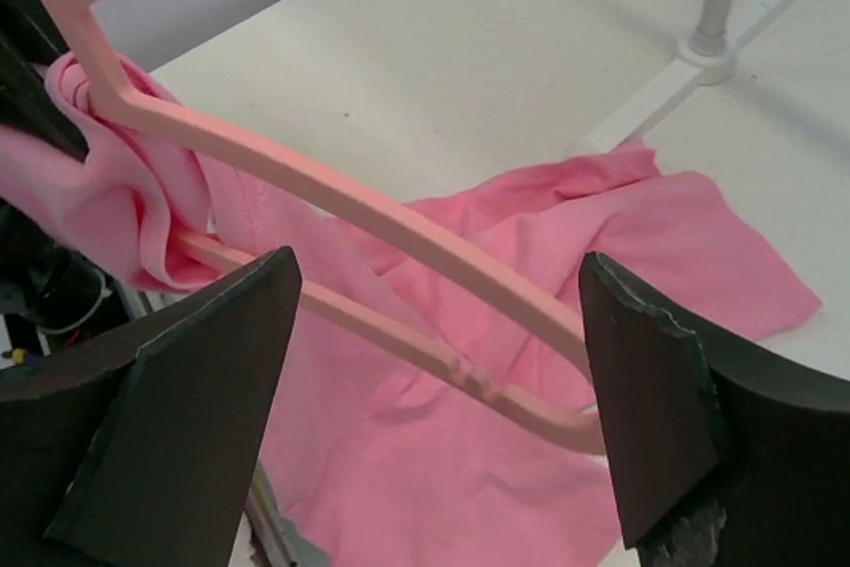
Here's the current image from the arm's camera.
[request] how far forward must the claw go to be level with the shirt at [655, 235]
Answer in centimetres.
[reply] 20.6
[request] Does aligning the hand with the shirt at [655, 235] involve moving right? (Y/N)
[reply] Y.
